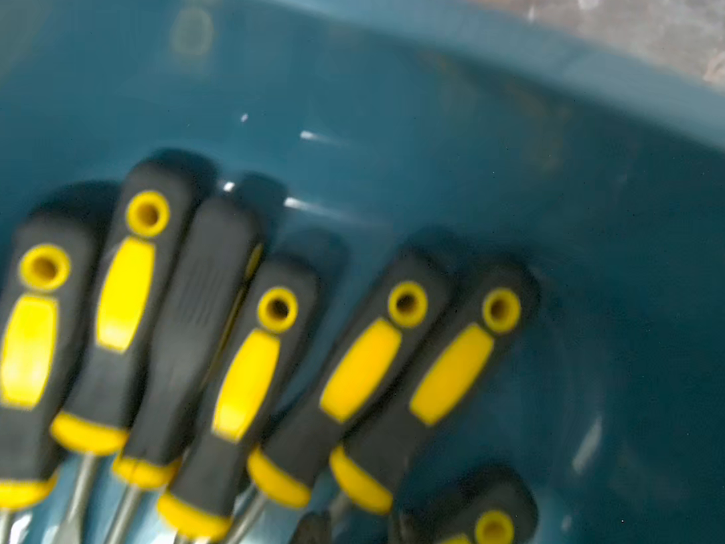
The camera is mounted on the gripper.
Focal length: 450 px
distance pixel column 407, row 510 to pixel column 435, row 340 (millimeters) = 41
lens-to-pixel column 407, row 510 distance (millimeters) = 107
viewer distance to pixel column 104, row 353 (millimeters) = 95
